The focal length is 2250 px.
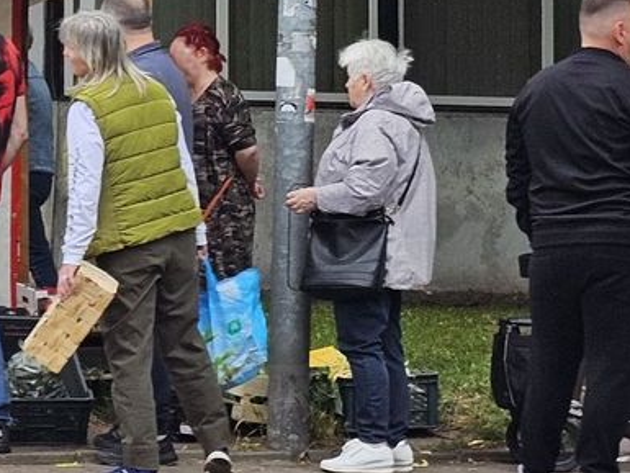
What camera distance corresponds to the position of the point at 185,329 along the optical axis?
8.90m

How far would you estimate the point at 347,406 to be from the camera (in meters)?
10.1

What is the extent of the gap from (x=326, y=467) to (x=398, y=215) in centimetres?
110

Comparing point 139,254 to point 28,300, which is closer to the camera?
point 139,254

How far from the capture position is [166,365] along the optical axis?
906 cm

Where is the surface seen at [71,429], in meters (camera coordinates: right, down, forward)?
(-1.06, 0.84, 9.76)

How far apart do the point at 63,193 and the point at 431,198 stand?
7240mm

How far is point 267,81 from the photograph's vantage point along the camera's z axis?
17358 millimetres

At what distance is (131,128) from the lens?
8.73 metres

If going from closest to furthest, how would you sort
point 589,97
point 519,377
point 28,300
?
point 589,97 → point 519,377 → point 28,300

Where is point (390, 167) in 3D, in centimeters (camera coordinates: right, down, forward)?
(31, -29, 943)

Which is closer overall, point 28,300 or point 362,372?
point 362,372

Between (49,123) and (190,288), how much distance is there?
355 centimetres

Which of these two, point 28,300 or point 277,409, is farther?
point 28,300

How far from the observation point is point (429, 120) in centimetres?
973

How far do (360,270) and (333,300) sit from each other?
0.22 m

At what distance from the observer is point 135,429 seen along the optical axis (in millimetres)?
8758

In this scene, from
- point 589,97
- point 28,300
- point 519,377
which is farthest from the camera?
point 28,300

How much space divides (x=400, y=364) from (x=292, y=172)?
94 centimetres

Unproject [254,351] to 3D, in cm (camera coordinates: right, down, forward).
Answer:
(-27, 52, 1023)

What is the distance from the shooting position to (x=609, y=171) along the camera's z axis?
8.18m

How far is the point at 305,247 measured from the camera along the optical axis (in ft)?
31.7

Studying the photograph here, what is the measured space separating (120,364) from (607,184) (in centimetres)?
199
